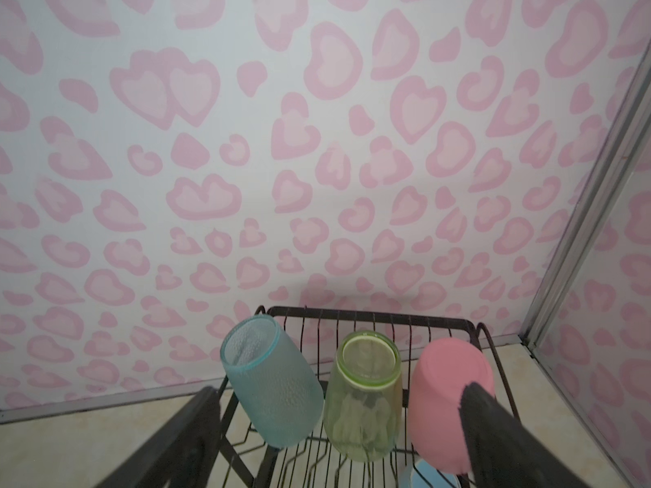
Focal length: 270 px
1. Tell me how far into the scene pixel (13, 27) sits, measured from the camera. Report lengths in centimeters.
About 29.4 centimeters from the camera.
2. How far away does pixel (35, 377) sit from the point where this was shot? Report lengths in centimeters.
The depth is 55.1 centimeters.
3. Pixel (526, 183): less than 60 centimeters from camera? Answer yes or no.
yes
4. Given pixel (334, 143) and pixel (32, 440), return the one farther from the camera.
That would be pixel (32, 440).
5. Range to pixel (29, 148)? Report lengths in centimeters.
It's roughly 35.0 centimeters from the lens.
6. please estimate depth for pixel (121, 432)
Report lengths in centimeters.
Its depth is about 51.7 centimeters.
